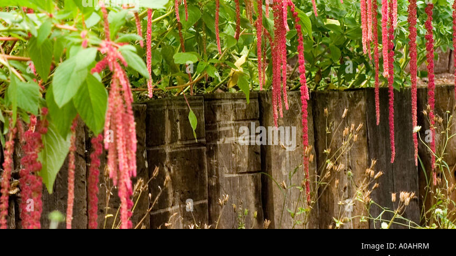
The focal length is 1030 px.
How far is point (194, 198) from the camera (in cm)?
277.0
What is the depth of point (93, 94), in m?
1.611
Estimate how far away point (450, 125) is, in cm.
324.7
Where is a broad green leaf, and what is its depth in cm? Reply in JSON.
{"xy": [52, 156], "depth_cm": 177.2}
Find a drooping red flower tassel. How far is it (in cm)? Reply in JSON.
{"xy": [303, 99], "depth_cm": 218.7}
